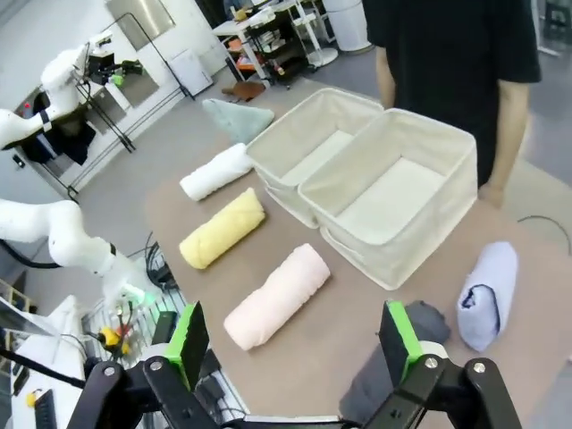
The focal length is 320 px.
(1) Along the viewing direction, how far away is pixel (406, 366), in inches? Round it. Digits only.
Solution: 4
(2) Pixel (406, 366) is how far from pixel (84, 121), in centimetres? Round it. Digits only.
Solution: 449
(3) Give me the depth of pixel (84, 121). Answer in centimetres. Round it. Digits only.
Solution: 347
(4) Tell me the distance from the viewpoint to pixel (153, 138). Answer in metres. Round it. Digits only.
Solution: 3.69
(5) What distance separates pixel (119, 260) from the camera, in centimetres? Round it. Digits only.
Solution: 92
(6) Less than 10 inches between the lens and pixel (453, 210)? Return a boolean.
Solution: false
